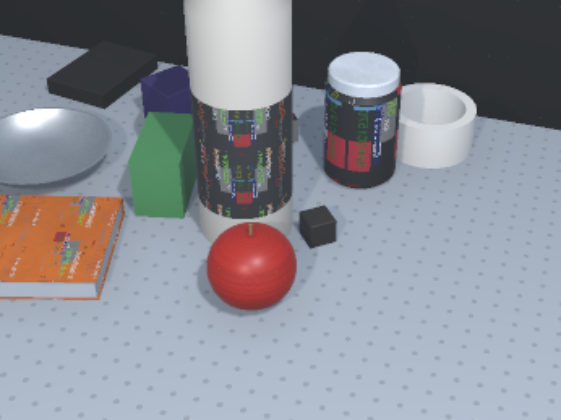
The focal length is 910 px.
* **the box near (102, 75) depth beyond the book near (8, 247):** 24.5 centimetres
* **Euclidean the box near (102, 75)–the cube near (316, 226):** 37.7 centimetres
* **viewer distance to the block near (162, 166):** 85.9 centimetres
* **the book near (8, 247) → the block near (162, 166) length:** 15.2 centimetres
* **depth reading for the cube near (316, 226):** 84.3 centimetres
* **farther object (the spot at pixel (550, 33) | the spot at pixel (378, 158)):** The spot at pixel (550, 33)
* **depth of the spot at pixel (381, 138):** 89.2 centimetres
